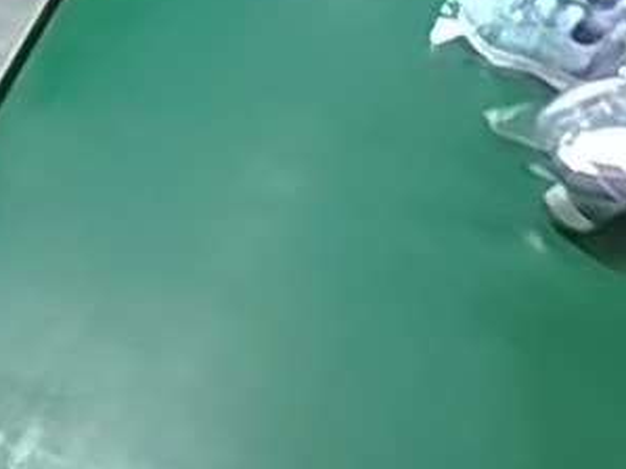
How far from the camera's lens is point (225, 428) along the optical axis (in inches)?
41.50

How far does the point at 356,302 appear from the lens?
1.162 m

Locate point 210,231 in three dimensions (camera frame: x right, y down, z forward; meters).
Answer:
(-0.100, -0.003, 1.206)

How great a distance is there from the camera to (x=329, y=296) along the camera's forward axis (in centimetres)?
116.3

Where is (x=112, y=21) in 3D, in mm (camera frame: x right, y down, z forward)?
(-220, -232, 1357)

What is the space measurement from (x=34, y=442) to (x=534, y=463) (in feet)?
1.396

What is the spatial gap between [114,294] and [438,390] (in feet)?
0.999

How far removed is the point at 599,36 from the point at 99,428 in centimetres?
67.0

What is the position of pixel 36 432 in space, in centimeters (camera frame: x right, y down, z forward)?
(-23.0, 16.5, 102.4)

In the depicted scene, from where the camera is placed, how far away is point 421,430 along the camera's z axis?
1090mm

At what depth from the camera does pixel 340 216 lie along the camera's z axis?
1.230 m

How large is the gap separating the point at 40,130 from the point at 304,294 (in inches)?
12.73

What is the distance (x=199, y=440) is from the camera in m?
1.045

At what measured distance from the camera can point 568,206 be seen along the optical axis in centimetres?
119.5

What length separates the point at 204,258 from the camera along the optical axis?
3.882ft

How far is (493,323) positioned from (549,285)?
2.74 inches

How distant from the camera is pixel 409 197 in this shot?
4.103 feet
